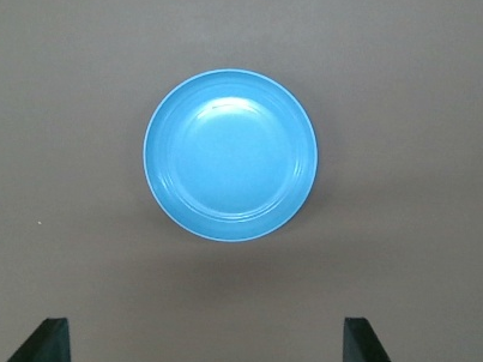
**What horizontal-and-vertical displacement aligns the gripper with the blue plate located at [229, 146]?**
Right by 0.0 inches / up by 1.4 inches.

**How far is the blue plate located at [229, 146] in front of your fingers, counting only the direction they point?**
Approximately 15.3 inches.

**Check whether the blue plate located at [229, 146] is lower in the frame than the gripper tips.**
No.

